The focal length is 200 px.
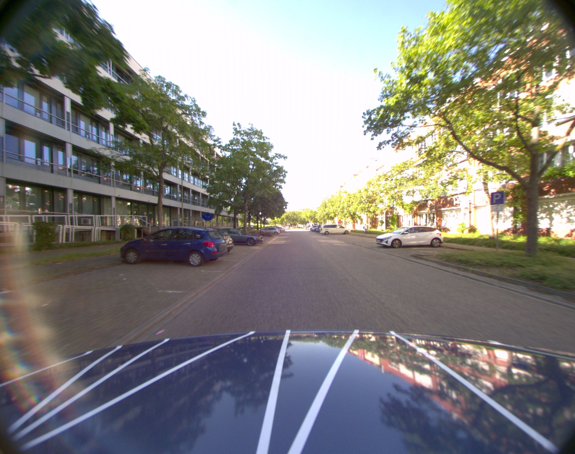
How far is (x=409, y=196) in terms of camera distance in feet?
84.1

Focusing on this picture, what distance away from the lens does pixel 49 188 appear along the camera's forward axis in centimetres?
1544

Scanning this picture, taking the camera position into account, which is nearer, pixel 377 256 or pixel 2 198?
pixel 377 256

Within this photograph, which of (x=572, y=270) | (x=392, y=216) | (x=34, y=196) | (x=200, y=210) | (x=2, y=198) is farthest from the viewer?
(x=200, y=210)

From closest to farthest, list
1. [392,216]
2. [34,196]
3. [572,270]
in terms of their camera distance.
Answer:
[572,270]
[34,196]
[392,216]

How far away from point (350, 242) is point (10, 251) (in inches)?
835

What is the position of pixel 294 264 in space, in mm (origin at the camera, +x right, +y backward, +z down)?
(280, -8857, 1526)

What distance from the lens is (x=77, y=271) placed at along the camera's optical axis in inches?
265

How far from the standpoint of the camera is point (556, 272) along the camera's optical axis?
5252 millimetres

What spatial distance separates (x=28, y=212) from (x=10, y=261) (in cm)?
936

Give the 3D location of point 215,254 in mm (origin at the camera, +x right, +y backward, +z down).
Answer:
(-2865, -7891, 986)

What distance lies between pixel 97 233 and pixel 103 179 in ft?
23.8

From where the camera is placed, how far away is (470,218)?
66.0 feet

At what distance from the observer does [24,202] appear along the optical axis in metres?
13.9

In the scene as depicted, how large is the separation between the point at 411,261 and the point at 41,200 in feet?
81.4

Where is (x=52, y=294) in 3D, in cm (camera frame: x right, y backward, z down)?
(-574, -489, 157)

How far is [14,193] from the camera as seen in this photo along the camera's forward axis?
1344cm

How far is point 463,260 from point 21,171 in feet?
80.4

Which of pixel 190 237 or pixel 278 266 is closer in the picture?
pixel 190 237

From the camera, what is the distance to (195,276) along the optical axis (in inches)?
265

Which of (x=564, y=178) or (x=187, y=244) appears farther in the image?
(x=564, y=178)

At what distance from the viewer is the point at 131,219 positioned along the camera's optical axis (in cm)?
1914

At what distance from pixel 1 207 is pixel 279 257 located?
55.1ft
